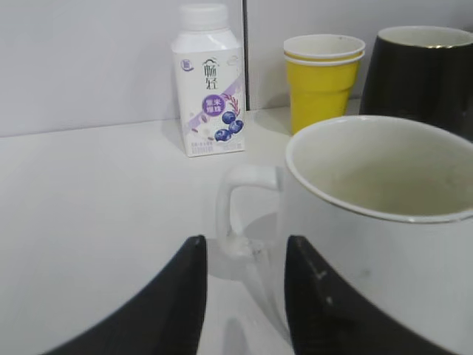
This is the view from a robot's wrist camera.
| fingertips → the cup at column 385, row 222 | 4.8 centimetres. |
